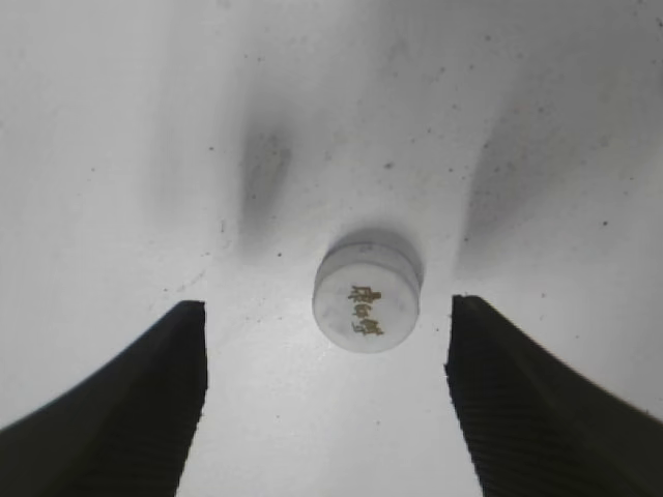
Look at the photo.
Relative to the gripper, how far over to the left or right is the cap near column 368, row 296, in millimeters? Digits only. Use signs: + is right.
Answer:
11
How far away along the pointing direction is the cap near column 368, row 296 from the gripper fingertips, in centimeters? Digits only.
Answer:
1.4
